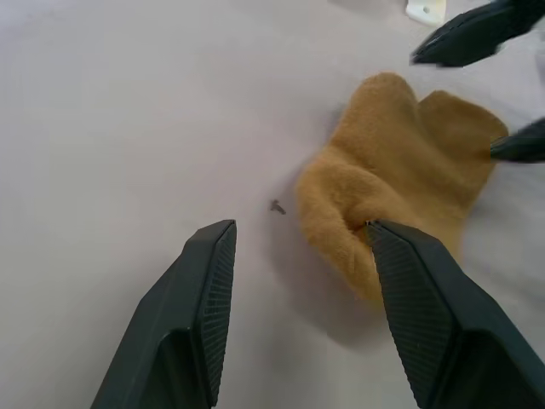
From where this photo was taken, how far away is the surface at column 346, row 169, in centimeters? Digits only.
15.3
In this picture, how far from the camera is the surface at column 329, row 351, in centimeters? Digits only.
10.3
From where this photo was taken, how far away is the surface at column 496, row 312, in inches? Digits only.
2.4
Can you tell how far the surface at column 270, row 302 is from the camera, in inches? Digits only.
4.3
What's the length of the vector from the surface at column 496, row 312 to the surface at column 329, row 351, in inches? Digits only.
2.2
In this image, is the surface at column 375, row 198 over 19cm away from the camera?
No.
